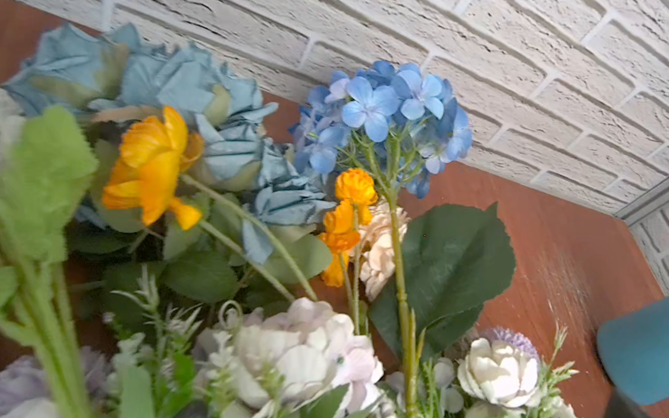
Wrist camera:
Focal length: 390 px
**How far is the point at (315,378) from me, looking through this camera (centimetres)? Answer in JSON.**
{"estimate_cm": 19.7}

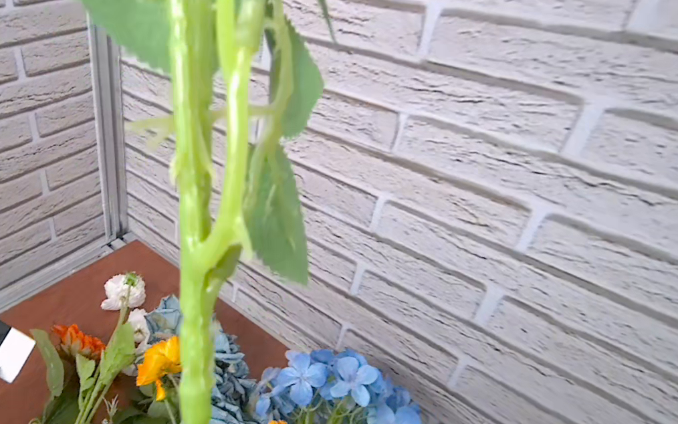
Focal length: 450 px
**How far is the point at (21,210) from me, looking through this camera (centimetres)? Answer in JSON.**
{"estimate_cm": 62.0}

